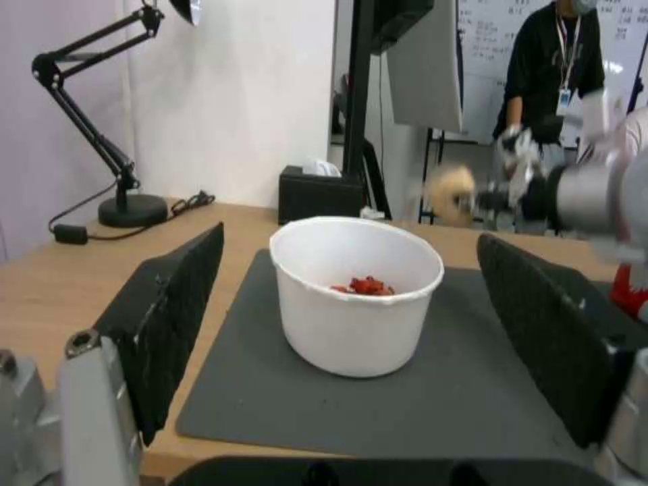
d(the surface at (244, 106), the surface at (77, 152))	0.469 m
camera-to-surface at (232, 181) distance	0.909 m
the surface at (543, 320) / the surface at (232, 181) distance	0.883 m
proximity winner the surface at (496, 57) vs the surface at (77, 152)	the surface at (77, 152)
depth reading for the surface at (326, 276)	0.536 m
distance between the surface at (326, 276) and the surface at (496, 57)	2.741 m
